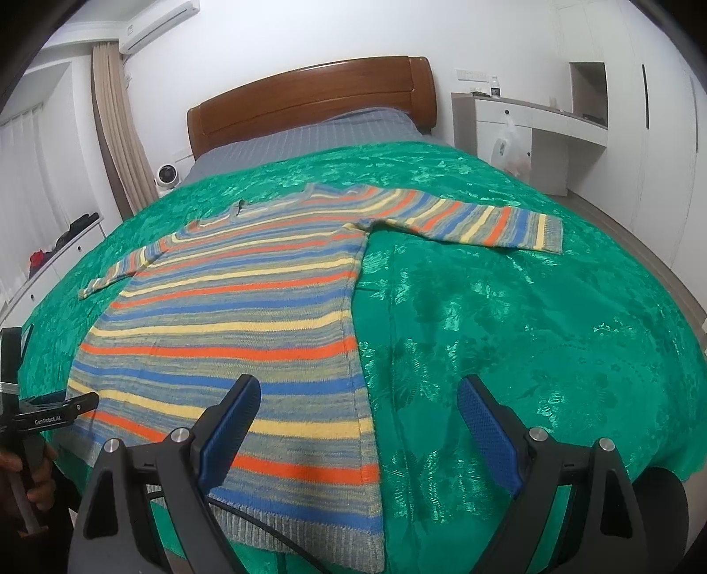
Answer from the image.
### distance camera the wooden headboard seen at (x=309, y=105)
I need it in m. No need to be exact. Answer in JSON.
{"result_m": 1.43}

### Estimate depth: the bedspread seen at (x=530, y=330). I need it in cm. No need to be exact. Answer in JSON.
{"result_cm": 17}

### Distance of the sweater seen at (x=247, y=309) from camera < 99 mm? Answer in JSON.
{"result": false}

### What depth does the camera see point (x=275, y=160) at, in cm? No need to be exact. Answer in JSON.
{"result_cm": 116}

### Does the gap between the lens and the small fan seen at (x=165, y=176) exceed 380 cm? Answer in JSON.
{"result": false}

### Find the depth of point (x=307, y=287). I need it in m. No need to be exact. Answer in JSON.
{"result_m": 0.24}

